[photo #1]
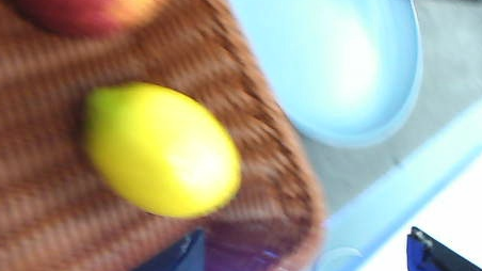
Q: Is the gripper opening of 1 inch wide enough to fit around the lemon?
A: No.
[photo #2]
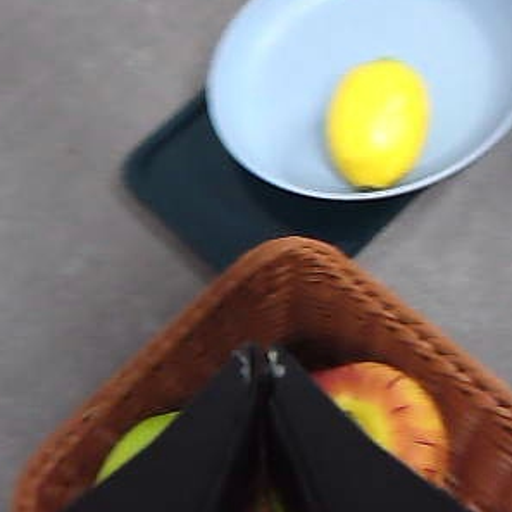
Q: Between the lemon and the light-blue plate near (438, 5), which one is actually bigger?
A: light-blue plate
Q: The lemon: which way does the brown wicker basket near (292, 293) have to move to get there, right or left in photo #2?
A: right
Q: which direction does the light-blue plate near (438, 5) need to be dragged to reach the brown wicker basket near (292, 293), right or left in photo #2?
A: left
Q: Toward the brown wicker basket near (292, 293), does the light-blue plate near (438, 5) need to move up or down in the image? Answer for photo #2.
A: down
